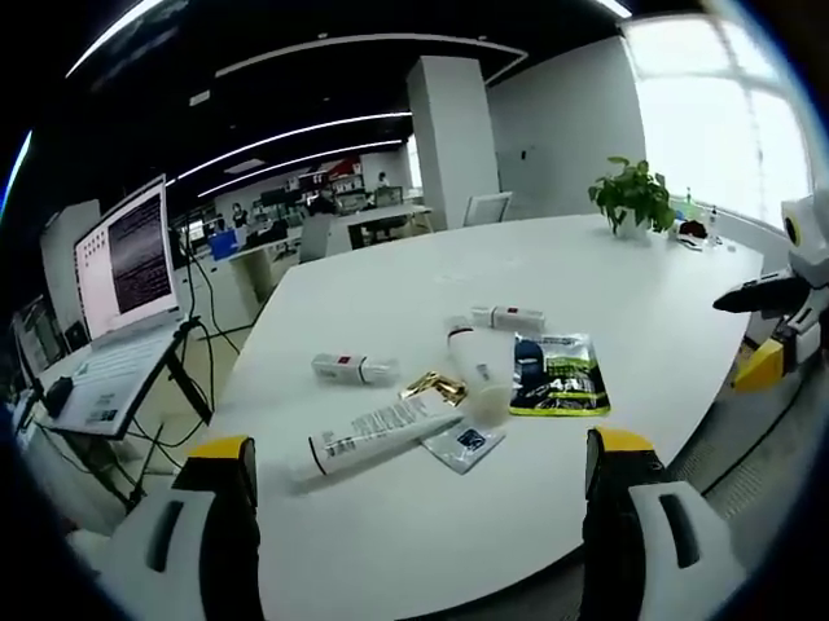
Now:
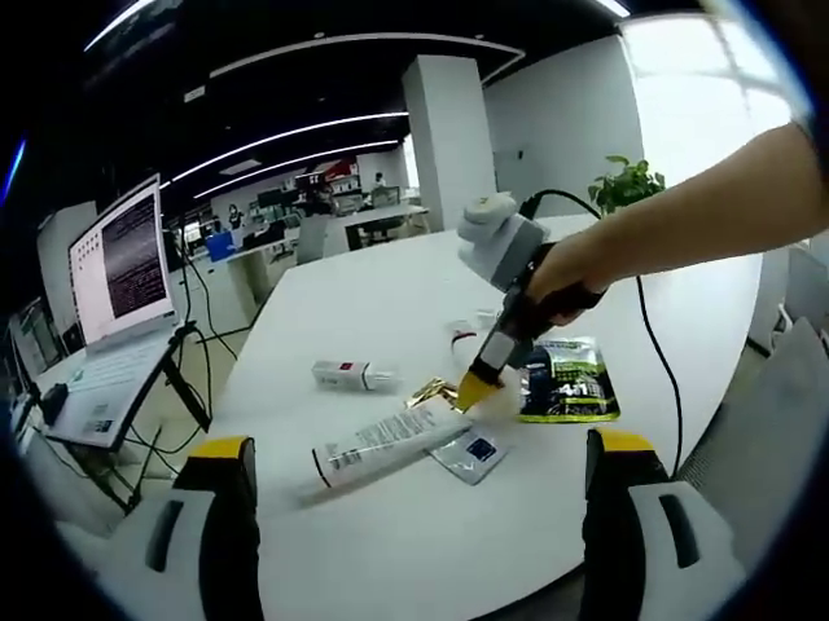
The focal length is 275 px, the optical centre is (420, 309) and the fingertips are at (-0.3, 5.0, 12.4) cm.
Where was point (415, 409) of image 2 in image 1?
[408, 400]
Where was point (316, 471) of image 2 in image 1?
[312, 458]
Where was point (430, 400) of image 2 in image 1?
[424, 392]
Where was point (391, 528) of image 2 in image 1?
[383, 514]
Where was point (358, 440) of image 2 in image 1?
[352, 429]
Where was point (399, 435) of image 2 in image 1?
[392, 424]
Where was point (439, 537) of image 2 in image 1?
[429, 524]
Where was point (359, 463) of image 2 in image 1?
[353, 451]
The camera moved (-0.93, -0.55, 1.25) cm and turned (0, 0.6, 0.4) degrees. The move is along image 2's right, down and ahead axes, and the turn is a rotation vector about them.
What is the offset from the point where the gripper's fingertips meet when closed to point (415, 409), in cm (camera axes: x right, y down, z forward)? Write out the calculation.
Match in image 1: (408, 400)
Lens distortion: small
Corrected for the turn = (408, 400) rotated by (0, -0.6, -0.4) degrees = (406, 400)
Disparity in x = 406 - 415 = -9 px, too small to triangulate
Depth ~ 28.1 cm
Right of the camera ~ -0.6 cm
Down from the camera ~ 10.8 cm
From the fingertips = (right, down, depth) - fingertips = (-0.6, 10.8, 28.1) - (-0.3, 5.0, 12.4) = (-0.3, 5.8, 15.7) cm
Between the fingers? no
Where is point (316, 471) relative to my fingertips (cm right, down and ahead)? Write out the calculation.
Match in image 1: (312, 458)
Lens distortion: too large to triangulate
Depth ~ 23.1 cm
Right of the camera ~ -10.7 cm
Down from the camera ~ 16.7 cm
From the fingertips = (right, down, depth) - fingertips = (-10.7, 16.7, 23.1) - (-0.3, 5.0, 12.4) = (-10.4, 11.7, 10.7) cm
Between the fingers? no
